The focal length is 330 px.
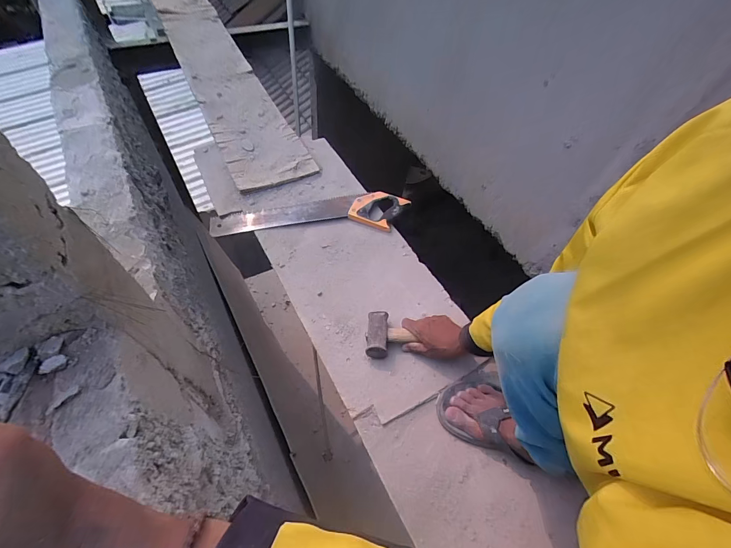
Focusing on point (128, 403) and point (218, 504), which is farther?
point (218, 504)

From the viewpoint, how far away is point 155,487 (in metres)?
0.257

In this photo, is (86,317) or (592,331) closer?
(592,331)

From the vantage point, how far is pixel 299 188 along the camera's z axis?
0.939 meters

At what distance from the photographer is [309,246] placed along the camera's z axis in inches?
32.63

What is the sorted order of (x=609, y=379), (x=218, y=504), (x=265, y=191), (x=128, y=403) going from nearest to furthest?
(x=609, y=379)
(x=128, y=403)
(x=218, y=504)
(x=265, y=191)

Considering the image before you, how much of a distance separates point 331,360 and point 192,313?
1.125 ft

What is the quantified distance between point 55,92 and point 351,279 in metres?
0.872

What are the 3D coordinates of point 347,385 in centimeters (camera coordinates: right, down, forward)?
(-3.5, 22.1, 65.2)

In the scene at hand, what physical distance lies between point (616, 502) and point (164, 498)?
32.0 centimetres

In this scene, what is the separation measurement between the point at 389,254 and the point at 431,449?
442 mm

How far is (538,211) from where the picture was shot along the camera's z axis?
944 millimetres

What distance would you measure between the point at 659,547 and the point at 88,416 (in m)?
0.388

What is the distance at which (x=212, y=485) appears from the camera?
0.378 m

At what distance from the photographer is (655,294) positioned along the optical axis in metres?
0.216

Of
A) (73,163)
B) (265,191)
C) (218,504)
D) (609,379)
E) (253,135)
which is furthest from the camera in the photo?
(253,135)

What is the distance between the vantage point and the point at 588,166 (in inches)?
31.54

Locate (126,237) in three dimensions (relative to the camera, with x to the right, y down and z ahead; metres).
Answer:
(-0.435, -0.066, 0.600)

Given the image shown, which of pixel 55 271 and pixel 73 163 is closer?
pixel 55 271

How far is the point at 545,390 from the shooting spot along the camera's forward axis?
0.326 metres

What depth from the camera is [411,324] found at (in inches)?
26.75

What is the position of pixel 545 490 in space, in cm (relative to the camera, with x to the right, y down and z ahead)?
(30.9, 37.4, 56.7)

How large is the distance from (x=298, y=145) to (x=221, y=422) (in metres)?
0.784
